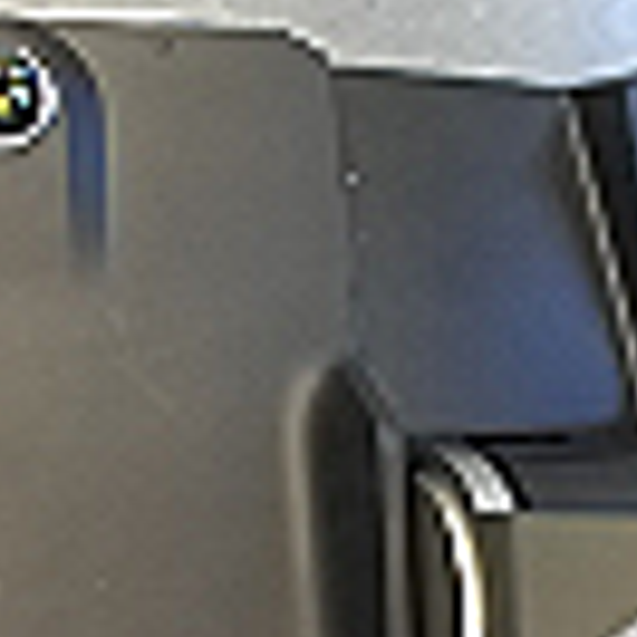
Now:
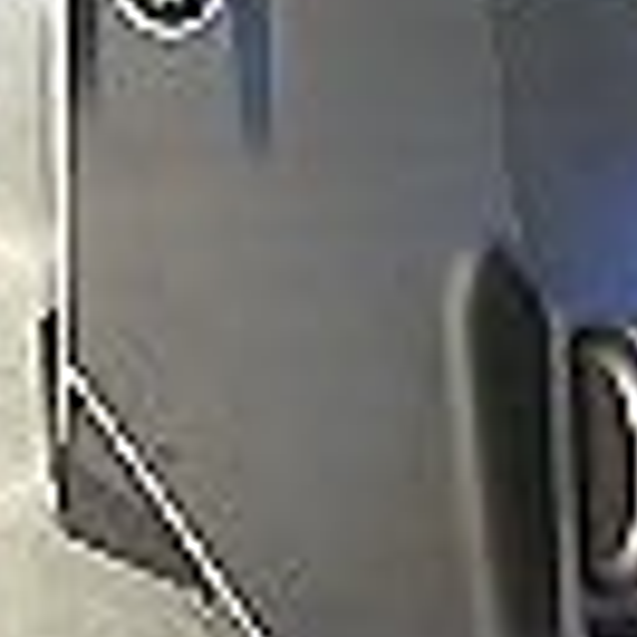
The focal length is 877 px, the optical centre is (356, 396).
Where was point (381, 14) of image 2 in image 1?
[222, 126]
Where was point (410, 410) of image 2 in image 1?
[245, 538]
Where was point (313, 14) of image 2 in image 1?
[151, 124]
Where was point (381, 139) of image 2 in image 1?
[219, 255]
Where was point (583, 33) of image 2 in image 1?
[436, 141]
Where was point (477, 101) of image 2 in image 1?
[321, 215]
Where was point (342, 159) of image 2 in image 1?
[178, 274]
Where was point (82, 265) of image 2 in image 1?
out of view
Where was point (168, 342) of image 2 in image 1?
out of view
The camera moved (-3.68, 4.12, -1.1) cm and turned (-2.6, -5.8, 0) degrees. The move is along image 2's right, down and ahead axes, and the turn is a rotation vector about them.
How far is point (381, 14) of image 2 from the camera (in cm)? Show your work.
Same point in image 1: (222, 126)
Lens distortion: small
With the camera's turn undone = (222, 126) rotated by (2.6, 5.8, 0) degrees = (310, 85)
Shift in x = 310 - 381 = -71 px
Pixels from centre = 310 - 356 = -46 px
Depth = (focal length × move right - pixels from centre × move ahead) / shift = (877 × (-3.68) - (-46) × (-1.1)) / (-71) = (-3227.36 - 50.6) / (-71) = -3277.96 / (-71) = 46.2 cm
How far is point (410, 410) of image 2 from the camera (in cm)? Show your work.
Same point in image 1: (245, 538)
Lens distortion: small
With the camera's turn undone = (245, 538) rotated by (2.6, 5.8, 0) degrees = (335, 496)
Shift in y = 496 - 410 = 86 px
Pixels from centre = 496 - 396 = 100 px
Depth = (focal length × move down - pixels from centre × move ahead) / shift = (877 × 4.12 - 100 × (-1.1)) / 86 = (3613.24 - (-110)) / 86 = 3723.24 / 86 = 43.3 cm
